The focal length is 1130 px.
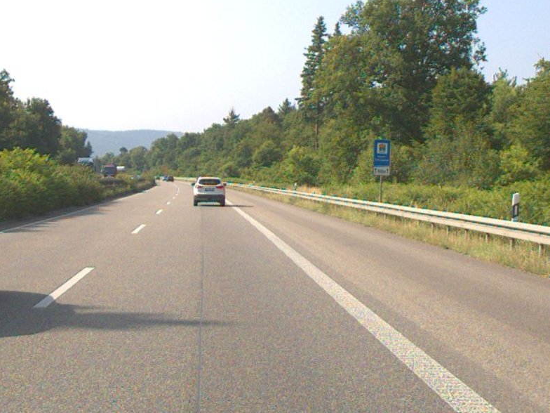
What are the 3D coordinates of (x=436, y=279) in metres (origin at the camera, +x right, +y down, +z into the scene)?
(2.52, 1.08, 17.88)

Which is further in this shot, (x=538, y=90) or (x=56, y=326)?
(x=538, y=90)

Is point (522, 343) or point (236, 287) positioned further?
point (236, 287)

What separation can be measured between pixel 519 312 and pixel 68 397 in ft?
22.8

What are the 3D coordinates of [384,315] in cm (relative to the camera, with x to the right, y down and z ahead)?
(124, 118, 1293)

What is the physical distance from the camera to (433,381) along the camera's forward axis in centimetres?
871

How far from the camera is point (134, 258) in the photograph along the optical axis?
21.3m

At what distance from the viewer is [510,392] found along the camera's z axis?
829cm

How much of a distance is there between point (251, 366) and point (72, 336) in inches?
97.0

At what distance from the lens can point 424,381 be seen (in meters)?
8.69

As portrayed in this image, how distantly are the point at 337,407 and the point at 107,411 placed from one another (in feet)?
5.07

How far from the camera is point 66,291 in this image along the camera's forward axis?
15.2 meters

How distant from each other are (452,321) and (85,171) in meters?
60.3

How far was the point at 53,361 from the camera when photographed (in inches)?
372

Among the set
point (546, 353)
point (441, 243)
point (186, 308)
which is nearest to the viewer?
point (546, 353)

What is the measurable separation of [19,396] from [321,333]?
417 centimetres

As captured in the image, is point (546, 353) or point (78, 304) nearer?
point (546, 353)

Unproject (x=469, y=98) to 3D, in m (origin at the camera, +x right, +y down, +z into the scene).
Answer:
(12.57, -6.65, 73.52)

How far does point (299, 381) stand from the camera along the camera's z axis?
8698mm

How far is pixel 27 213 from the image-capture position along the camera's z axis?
40.0 metres

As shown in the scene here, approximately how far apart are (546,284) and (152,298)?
6.27 m

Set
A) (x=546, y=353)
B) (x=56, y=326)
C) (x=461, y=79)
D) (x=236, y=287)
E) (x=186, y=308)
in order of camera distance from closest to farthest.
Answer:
(x=546, y=353) < (x=56, y=326) < (x=186, y=308) < (x=236, y=287) < (x=461, y=79)

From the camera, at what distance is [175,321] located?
12125mm
